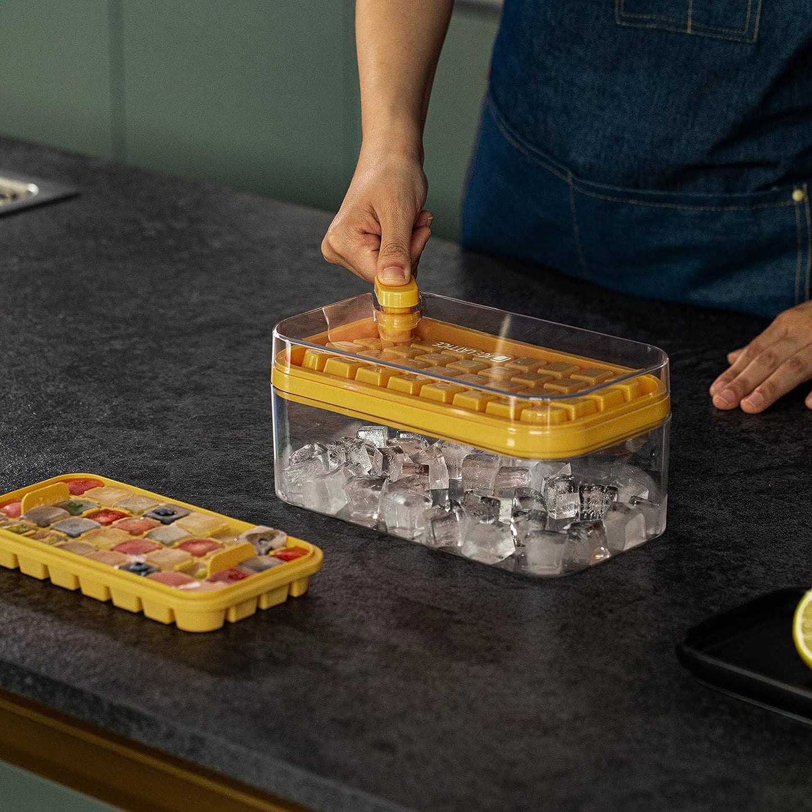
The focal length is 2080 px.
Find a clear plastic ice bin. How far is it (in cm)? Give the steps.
Position in the image: (472, 430)
Opposite edges: (275, 390), (664, 468)
Apparent span = √((664 - 275)² + (468 - 390)²) = 397 px
Real span ≈ 24.0 cm
Distance from the camera = focal length × real span / apparent span = 2080 × 24.0 / 397 = 125.7 cm
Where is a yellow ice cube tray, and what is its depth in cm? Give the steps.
Position in the image: (472, 379)
Opposite edges: (275, 352), (667, 404)
Apparent span = √((667 - 275)² + (404 - 352)²) = 395 px
Real span ≈ 24.0 cm
Distance from the camera = focal length × real span / apparent span = 2080 × 24.0 / 395 = 126.4 cm
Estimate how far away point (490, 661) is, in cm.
113.7
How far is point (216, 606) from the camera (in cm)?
113.9
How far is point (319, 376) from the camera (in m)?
1.28
